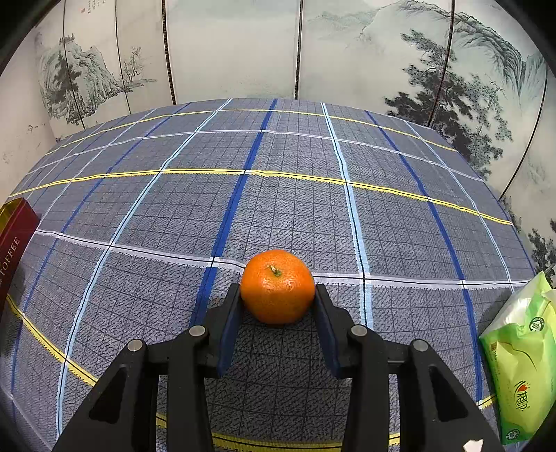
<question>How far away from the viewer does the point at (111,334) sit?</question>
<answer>I'd say 10.0 centimetres.</answer>
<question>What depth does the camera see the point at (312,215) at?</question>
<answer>Somewhere near 17.2 centimetres.</answer>
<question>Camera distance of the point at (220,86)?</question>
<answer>Depth: 63.7 centimetres.</answer>
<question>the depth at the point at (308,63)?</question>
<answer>54.0 centimetres or so.</answer>
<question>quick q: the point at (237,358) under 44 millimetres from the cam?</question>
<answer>no</answer>
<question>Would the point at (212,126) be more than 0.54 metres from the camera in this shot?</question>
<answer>no</answer>
